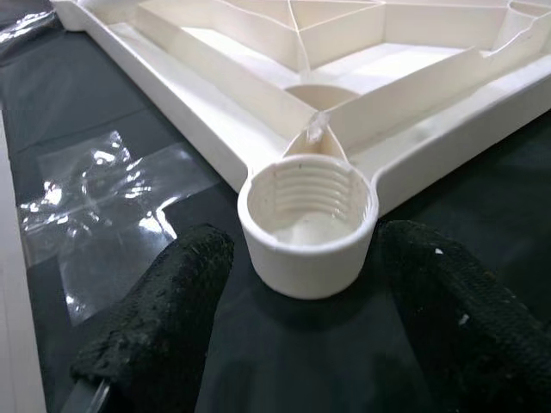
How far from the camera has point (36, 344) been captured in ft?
0.504

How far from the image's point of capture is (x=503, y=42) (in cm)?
29.3

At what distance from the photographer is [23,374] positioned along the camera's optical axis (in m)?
0.144

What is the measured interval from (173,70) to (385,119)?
8.51 inches

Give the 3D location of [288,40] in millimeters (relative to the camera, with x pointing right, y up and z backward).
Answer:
(11, 146, -307)

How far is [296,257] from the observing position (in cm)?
12.7

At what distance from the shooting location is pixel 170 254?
0.077 m

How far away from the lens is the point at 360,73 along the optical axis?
30.0 centimetres

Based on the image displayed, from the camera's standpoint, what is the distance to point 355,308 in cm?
15.2

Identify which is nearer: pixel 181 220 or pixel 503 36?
pixel 181 220

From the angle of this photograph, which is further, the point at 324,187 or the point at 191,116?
the point at 191,116

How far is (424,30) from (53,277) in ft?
1.161

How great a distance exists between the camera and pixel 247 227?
0.440 ft

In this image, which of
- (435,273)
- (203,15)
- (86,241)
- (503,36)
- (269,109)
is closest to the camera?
(435,273)

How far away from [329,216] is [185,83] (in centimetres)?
20.7

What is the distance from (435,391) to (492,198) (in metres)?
0.150

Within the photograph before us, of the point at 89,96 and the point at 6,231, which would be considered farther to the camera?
the point at 89,96

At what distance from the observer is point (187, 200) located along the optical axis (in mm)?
210

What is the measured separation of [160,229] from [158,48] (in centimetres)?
25.9

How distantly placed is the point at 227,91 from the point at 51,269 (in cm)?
18.0

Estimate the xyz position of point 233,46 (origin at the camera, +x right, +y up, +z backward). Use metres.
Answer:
(-0.045, 0.167, -0.365)

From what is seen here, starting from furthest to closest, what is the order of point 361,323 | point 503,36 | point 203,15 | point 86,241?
point 203,15
point 503,36
point 86,241
point 361,323

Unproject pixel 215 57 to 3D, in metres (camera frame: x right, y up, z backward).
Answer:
(-0.049, 0.119, -0.278)
